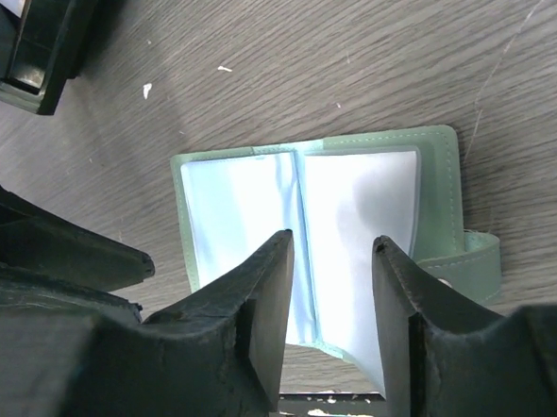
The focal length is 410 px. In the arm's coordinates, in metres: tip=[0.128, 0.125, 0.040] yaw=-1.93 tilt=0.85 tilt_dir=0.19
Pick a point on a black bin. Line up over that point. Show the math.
Black bin: at (9, 53)
Going straight down, the gripper lands at: (362, 230)
Gap right in the image: about -0.207 m
Gap up in the image: about 0.084 m
Image right, in the arm's axes = (cos(yaw), sin(yaw)) = (cos(-1.93), sin(-1.93)) = (-0.352, -0.936)
Image up, in the arm's axes = (-sin(yaw), cos(yaw)) = (0.936, -0.352)
Move = gap right * image right + gap up * image up = -0.207 * (-0.352, -0.936) + 0.084 * (0.936, -0.352) = (0.151, 0.164) m
New position = tip + move = (0.128, 0.125) + (0.151, 0.164) = (0.279, 0.289) m
Distance to move = sqrt(0.151^2 + 0.164^2) = 0.223 m
Lined up before moving (within 0.02 m)? 0.223 >= 0.02, so no
